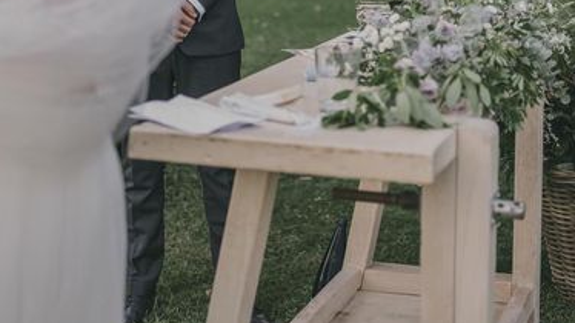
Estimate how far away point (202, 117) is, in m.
3.773
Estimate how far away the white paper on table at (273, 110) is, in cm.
388.1
